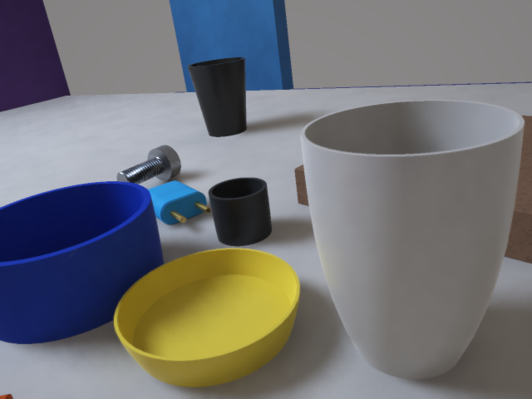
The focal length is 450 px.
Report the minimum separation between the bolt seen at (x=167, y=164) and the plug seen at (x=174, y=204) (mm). 39
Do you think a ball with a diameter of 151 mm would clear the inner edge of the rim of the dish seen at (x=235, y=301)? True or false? false
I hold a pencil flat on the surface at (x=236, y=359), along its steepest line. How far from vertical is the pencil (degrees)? 13
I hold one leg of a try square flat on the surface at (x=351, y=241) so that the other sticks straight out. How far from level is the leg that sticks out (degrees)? 4
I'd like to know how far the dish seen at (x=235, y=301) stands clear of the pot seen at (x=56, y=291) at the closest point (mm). 7
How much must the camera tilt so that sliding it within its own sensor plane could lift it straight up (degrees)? 23
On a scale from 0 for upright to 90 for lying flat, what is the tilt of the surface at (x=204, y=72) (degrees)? 7
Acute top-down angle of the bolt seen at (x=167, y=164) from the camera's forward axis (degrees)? 38
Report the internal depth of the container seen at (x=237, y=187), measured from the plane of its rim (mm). 28
